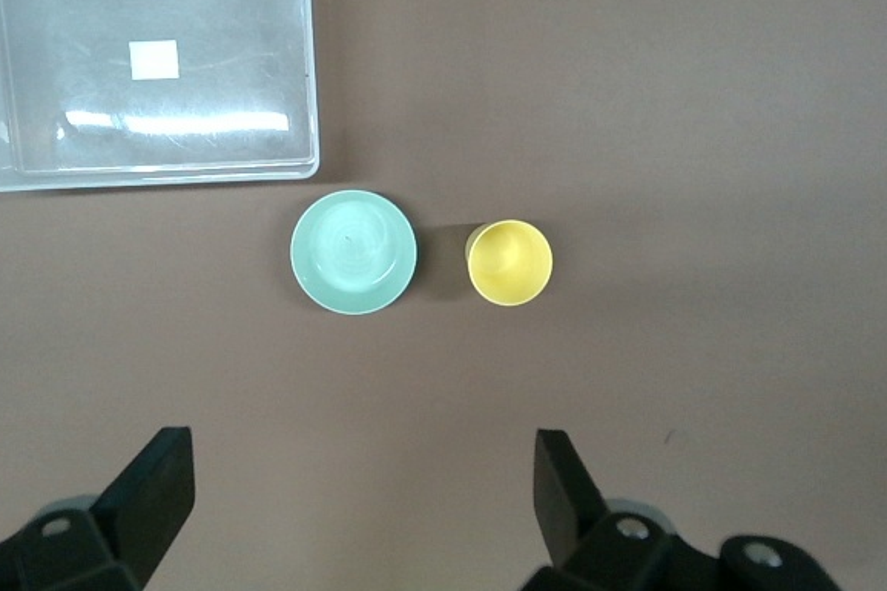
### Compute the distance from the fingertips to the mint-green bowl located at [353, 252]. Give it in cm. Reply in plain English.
Distance is 44.8 centimetres.

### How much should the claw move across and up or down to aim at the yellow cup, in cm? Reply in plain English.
Go 11.4 centimetres right and 0.7 centimetres up.

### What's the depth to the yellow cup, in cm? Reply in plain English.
57.1 centimetres, roughly.

